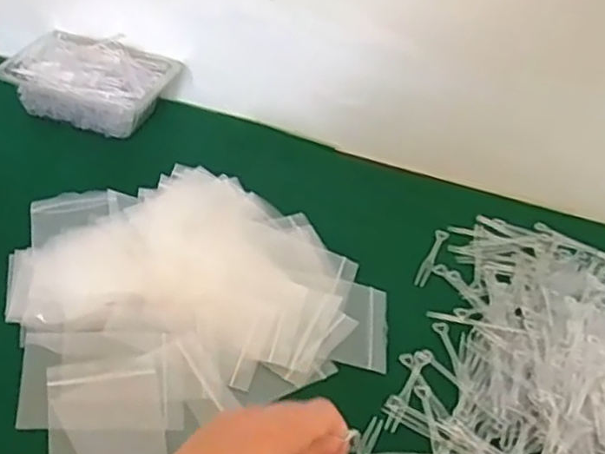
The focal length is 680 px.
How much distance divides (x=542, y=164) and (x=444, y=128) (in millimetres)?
97

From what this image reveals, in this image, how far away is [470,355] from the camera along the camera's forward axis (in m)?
0.574

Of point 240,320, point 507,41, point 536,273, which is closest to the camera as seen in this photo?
point 240,320

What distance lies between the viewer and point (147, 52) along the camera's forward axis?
2.539 ft

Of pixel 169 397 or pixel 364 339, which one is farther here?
pixel 364 339

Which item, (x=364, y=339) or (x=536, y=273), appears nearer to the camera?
(x=364, y=339)

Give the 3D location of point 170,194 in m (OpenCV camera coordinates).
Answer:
(-0.121, -0.029, 0.606)

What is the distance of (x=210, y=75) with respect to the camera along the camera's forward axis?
2.608 feet

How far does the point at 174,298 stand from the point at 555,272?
33.6cm

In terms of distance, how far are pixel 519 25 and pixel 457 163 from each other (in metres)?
0.134

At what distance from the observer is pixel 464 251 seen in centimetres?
67.5

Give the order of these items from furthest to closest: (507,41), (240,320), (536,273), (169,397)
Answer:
(507,41), (536,273), (240,320), (169,397)

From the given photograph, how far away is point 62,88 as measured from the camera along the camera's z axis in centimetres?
69.7

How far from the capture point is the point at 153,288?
1.745 feet

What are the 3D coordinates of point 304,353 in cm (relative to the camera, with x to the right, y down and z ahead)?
(-0.2, 9.9, 53.2)

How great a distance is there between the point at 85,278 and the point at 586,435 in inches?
15.05

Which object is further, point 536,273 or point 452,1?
point 452,1

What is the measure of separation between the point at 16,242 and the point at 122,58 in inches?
10.67

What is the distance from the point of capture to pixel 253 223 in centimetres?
61.4

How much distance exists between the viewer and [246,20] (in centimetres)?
78.7

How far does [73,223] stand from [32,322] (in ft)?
0.365

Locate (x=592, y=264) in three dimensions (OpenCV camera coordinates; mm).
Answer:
(247, 38, 684)

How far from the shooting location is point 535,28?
0.713 m
